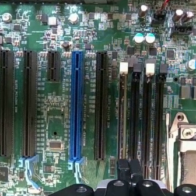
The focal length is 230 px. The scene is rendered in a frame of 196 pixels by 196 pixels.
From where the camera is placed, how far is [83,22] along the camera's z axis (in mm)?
199

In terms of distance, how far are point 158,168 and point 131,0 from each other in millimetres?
145

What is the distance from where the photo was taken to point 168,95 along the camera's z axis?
193 mm

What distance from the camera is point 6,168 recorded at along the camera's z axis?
0.20 meters

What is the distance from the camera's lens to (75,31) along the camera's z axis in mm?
199

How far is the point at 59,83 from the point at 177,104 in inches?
4.04

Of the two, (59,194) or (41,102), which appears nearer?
(59,194)

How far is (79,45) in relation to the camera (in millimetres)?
199

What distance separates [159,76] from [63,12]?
0.10 m

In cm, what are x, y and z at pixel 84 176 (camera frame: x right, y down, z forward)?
(-1.2, 6.8, 19.9)

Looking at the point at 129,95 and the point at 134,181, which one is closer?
the point at 134,181

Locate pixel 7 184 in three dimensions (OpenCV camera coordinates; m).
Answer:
(-0.079, 0.076, 0.205)

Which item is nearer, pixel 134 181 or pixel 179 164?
pixel 134 181

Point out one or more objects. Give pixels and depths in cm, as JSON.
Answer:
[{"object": "ram", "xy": [123, 109], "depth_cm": 19.3}]

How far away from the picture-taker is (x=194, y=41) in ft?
0.63

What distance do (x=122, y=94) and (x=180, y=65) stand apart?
0.183 feet

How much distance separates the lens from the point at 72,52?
190 mm

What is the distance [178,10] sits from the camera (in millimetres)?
181
